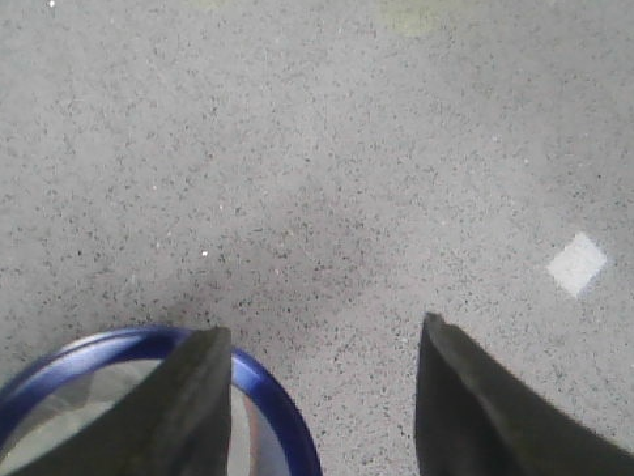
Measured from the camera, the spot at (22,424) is one hundred forty-seven millimetres away.
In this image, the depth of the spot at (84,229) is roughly three hundred seventy millimetres.
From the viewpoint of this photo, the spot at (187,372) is one hundred millimetres away.
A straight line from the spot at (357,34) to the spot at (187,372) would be four hundred twenty-three millimetres long.
